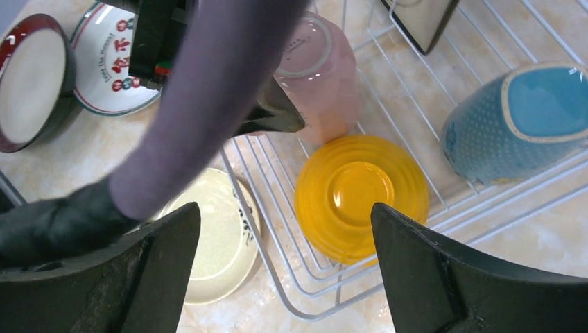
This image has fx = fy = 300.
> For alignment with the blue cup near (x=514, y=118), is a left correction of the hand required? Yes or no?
no
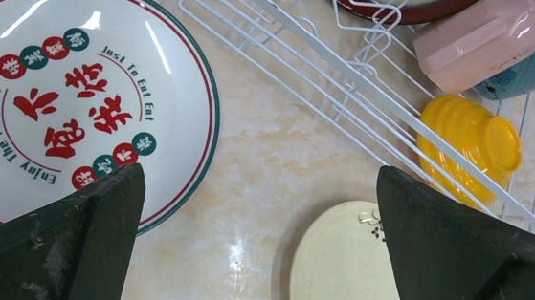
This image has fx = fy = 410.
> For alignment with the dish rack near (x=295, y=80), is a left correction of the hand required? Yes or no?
no
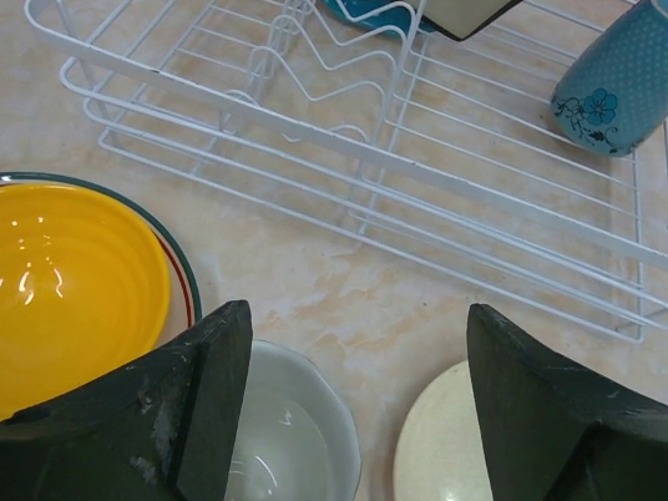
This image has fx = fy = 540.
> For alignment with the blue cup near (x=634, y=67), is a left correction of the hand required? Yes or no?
no
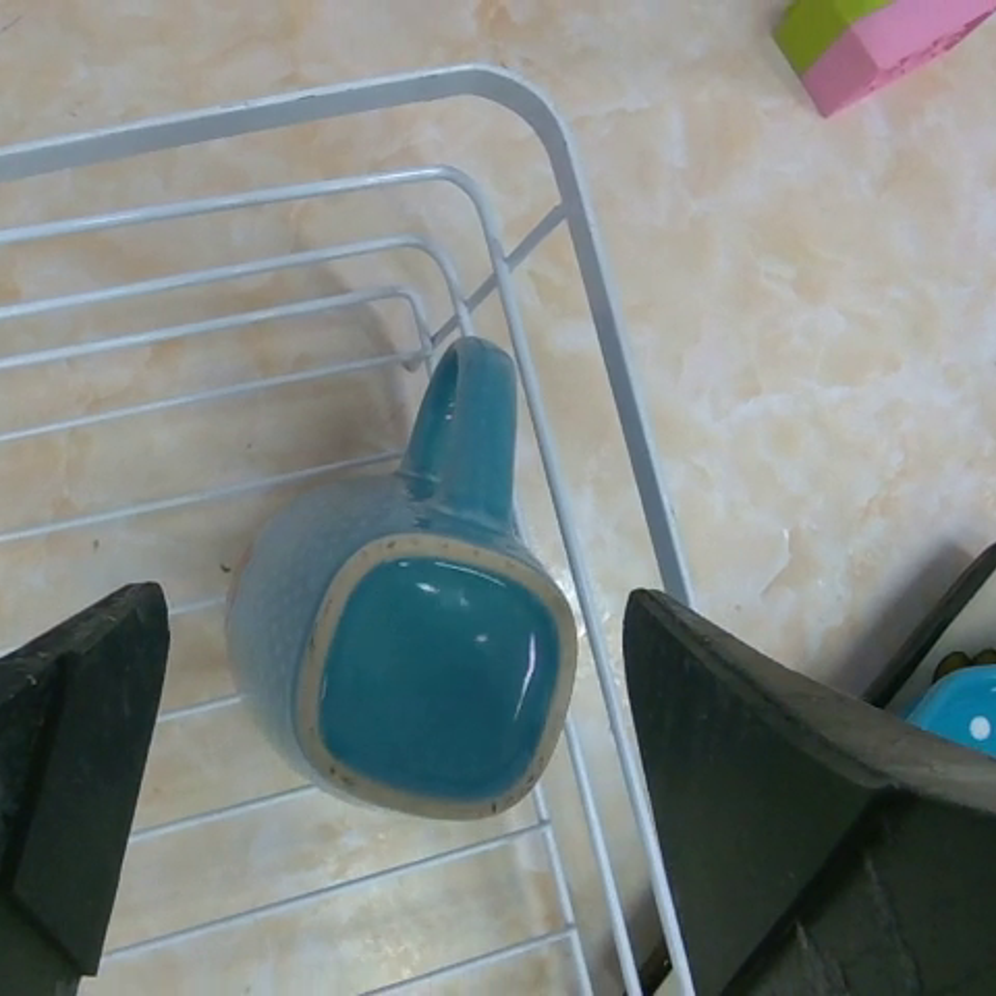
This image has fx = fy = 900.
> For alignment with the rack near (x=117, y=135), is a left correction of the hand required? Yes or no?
yes
